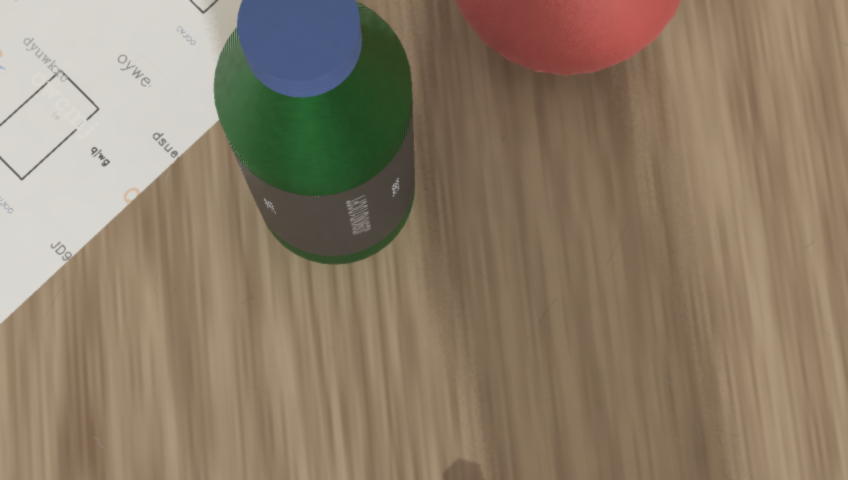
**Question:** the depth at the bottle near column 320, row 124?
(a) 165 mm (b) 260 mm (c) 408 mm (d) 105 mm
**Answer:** (c) 408 mm

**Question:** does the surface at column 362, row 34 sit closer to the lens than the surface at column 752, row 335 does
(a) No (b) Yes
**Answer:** (b) Yes

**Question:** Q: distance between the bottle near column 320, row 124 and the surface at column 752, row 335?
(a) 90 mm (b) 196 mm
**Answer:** (b) 196 mm

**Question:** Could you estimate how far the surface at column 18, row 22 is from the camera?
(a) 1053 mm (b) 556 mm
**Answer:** (b) 556 mm

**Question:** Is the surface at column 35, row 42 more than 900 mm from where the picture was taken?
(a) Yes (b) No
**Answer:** (b) No

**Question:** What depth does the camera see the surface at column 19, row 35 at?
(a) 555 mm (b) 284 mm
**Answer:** (a) 555 mm

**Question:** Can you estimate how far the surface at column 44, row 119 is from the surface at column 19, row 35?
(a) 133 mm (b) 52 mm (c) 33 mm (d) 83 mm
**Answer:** (c) 33 mm

